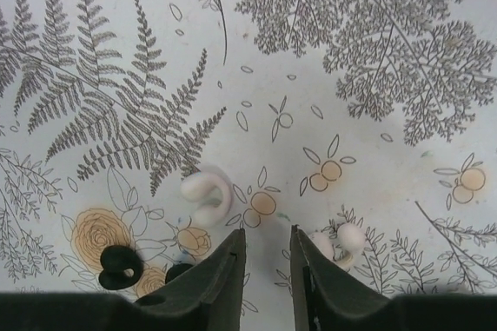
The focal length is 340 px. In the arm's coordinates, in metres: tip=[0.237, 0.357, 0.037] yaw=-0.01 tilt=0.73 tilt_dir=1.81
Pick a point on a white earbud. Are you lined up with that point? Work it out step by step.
White earbud: at (197, 185)
Going straight down, the gripper lands at: (277, 224)
Error right in the picture ≈ -0.041 m
Error up in the picture ≈ 0.019 m
Picture right, in the arm's axes = (cos(yaw), sin(yaw)) = (cos(-0.01), sin(-0.01)) = (1.000, -0.010)
Picture up, in the arm's axes = (-sin(yaw), cos(yaw)) = (0.010, 1.000)
Move = error right * picture right + error up * picture up = -0.041 * (1.000, -0.010) + 0.019 * (0.010, 1.000) = (-0.041, 0.019) m
Goal = tip + move = (0.237, 0.357) + (-0.041, 0.019) = (0.196, 0.376) m
Distance to move = sqrt((-0.041)^2 + 0.019^2) = 0.045 m
Lined up (within 0.02 m)? 0.045 >= 0.02, so no
